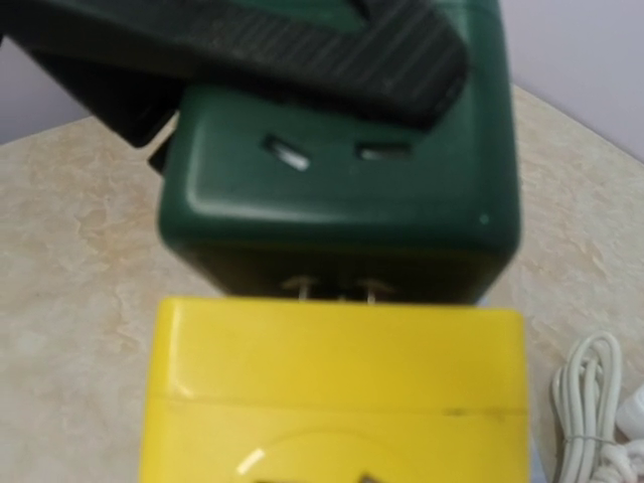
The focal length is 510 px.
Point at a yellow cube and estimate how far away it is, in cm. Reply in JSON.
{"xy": [342, 382], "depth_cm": 7.0}
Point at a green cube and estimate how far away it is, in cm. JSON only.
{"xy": [342, 201], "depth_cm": 7.0}
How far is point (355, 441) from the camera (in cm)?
6.7
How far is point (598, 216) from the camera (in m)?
0.471
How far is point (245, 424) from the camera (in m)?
0.068
